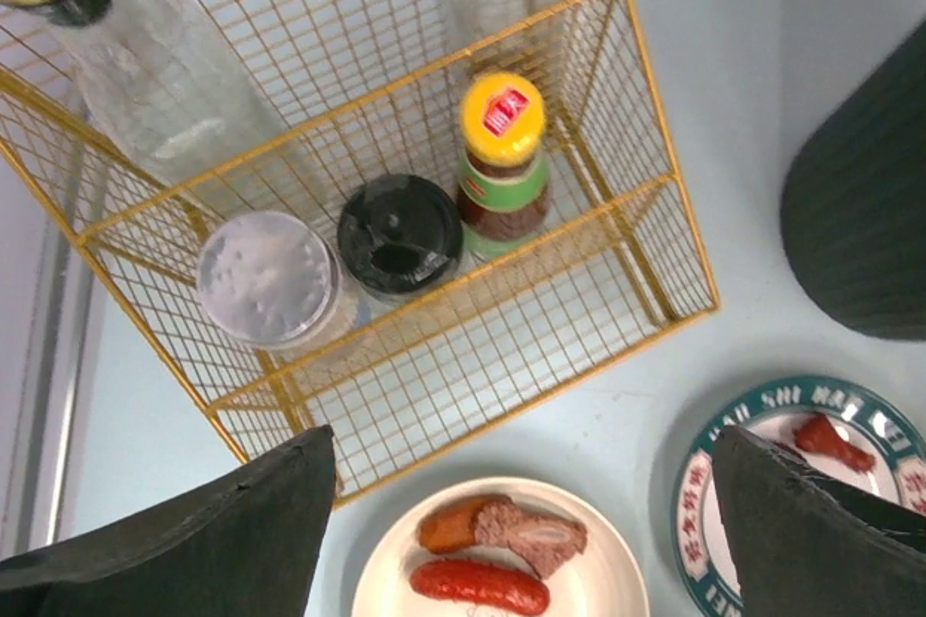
[request] If a tool must reach the red sausage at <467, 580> from the side not facing the white-lidded jar at <283, 301>, is that left or right, from the camera's view?
[reply] right
[request] If the image were cropped to keep only x < width / 2, would the white-lidded jar at <283, 301> be cut out?
[reply] no
[request] Looking from the bottom of the picture upward, is the red sausage seen later than the black-lidded jar at <402, 238>?
[reply] no
[request] Which fits the blank to make this true, farther from or closer to: 'the white-lidded jar at <283, 301> is ___ the camera than the red sausage'?
[reply] closer to
[request] If the photo is trimmed a little at a time from the bottom, which of the red sausage or the white-lidded jar at <283, 301> gets cut off first?
[reply] the red sausage
[request] In a depth map where nearer surfaces are rendered brighter, which of the red sausage or the white-lidded jar at <283, 301> would appear darker?
[reply] the red sausage
